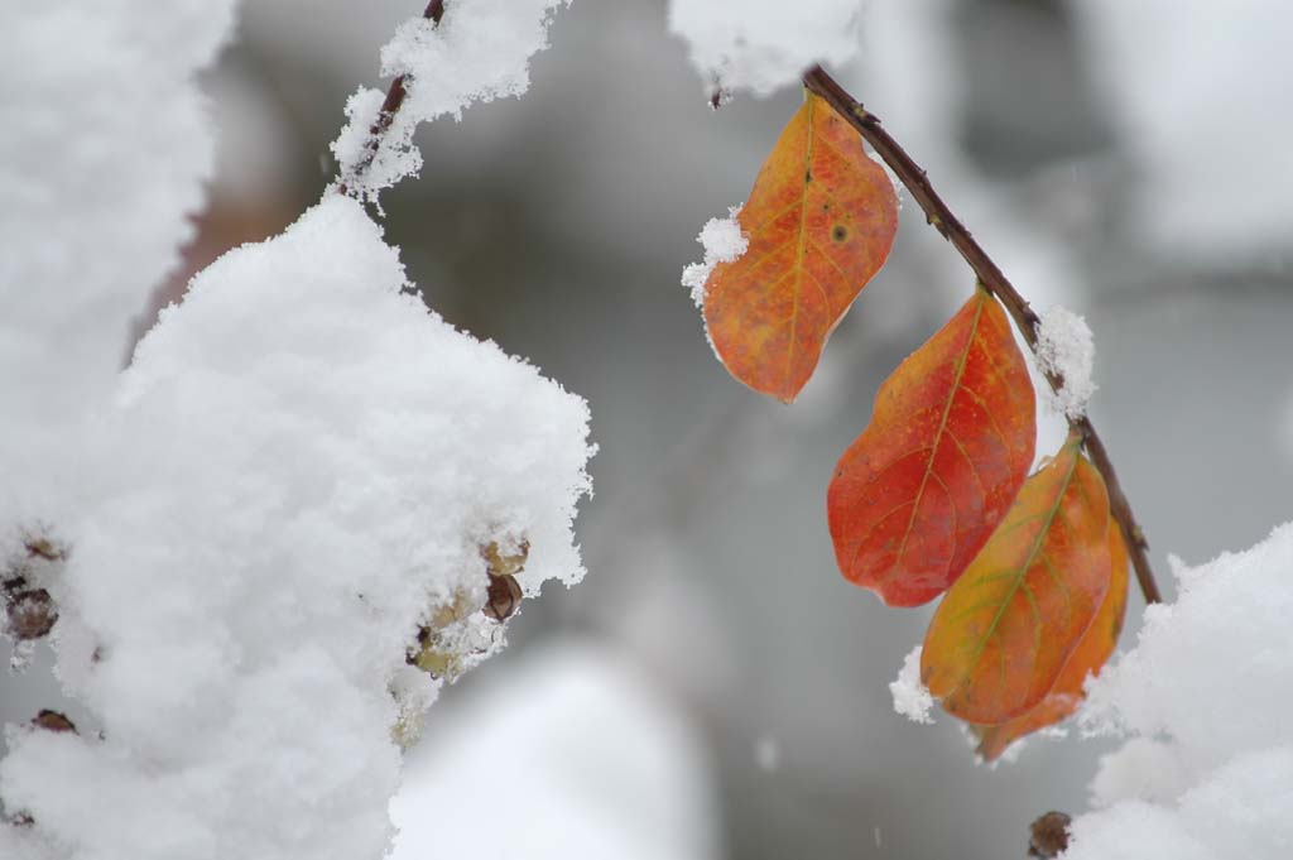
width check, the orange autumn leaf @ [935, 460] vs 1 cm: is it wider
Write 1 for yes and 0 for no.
1
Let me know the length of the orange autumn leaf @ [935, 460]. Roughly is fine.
5 cm
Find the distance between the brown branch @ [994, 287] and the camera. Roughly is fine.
23 cm
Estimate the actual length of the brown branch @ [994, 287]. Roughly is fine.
10 cm
